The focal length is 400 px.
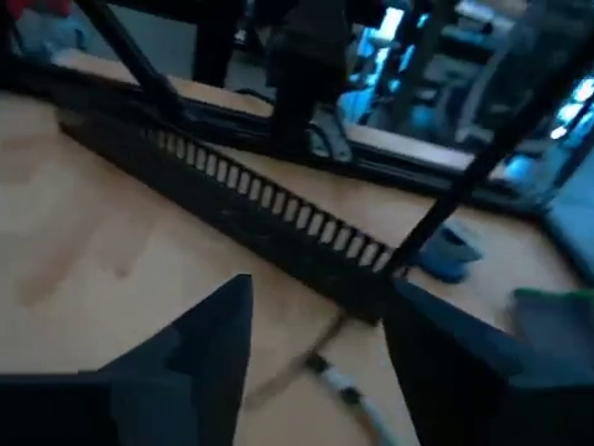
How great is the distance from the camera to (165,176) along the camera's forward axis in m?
0.39

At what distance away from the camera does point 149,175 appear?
0.40 metres

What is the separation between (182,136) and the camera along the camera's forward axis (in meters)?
0.42

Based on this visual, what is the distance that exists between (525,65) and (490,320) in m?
1.77

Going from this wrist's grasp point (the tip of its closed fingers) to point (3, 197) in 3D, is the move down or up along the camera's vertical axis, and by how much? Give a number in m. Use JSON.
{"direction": "up", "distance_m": 0.041}

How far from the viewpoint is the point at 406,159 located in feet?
1.91

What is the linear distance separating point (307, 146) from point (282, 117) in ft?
0.16

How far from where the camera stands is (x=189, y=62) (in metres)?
0.87

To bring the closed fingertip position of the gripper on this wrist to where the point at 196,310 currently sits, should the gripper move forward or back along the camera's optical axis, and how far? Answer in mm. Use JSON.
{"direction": "back", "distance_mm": 27}

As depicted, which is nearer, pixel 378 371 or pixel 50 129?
pixel 378 371

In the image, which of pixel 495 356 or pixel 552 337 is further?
pixel 552 337

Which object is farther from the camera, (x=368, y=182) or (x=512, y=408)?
(x=368, y=182)

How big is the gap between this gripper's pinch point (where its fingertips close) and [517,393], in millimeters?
59

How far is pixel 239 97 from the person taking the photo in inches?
24.79

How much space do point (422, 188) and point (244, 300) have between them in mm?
494

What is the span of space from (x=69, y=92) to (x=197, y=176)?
0.708 feet

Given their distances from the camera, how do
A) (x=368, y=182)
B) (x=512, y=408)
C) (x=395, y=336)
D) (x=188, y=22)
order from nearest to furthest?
(x=512, y=408), (x=395, y=336), (x=368, y=182), (x=188, y=22)

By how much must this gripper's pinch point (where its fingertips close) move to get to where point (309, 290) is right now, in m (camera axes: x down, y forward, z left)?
(0.040, 0.248, -0.006)

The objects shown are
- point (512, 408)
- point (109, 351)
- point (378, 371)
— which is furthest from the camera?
point (378, 371)

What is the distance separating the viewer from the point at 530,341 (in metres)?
0.36

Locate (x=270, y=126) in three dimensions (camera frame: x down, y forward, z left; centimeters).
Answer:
(-12.2, 51.6, 3.4)

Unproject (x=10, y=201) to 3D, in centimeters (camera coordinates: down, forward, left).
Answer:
(-1.9, 33.6, 24.8)

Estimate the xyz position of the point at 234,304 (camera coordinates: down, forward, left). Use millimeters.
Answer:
(17, 85, 13)

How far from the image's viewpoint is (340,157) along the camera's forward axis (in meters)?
0.52

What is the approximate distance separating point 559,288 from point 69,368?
19.36 inches

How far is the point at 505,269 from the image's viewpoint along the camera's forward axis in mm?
472

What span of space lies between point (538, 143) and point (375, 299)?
1958mm
